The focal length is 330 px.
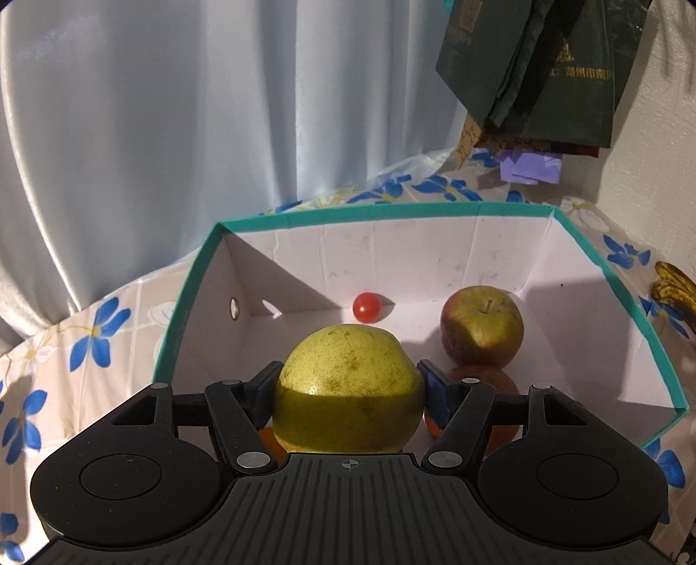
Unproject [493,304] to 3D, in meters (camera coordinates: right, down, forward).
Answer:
(0.111, 0.013, 0.230)

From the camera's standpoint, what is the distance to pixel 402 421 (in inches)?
4.26

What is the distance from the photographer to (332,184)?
46.6cm

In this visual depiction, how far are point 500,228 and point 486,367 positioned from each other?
0.395ft

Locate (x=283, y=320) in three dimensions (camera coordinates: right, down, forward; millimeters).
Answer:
(-60, 31, 302)

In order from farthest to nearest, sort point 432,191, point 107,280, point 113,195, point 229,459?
point 432,191
point 107,280
point 113,195
point 229,459

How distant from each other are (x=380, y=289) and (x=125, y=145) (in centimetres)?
31.3

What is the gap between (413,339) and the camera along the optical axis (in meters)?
0.28

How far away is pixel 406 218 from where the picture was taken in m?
0.25

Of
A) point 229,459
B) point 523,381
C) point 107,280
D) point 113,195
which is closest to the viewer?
point 229,459

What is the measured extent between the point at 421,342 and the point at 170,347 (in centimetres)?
20.2

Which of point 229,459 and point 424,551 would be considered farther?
point 229,459

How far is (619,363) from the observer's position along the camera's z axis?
16.8 cm

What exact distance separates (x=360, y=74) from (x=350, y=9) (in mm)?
95

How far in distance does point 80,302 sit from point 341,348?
0.40 meters

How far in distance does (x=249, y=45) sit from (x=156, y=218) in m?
0.23

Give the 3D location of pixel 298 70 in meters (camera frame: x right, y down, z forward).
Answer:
(-0.061, -0.268, 0.334)

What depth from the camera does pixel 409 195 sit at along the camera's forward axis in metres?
0.46

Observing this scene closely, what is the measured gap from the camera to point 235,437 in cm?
6.9

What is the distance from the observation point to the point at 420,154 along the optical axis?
522 mm

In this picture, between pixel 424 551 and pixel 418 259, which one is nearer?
pixel 424 551

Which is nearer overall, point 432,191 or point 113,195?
point 113,195

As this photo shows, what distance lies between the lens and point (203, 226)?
1.302ft
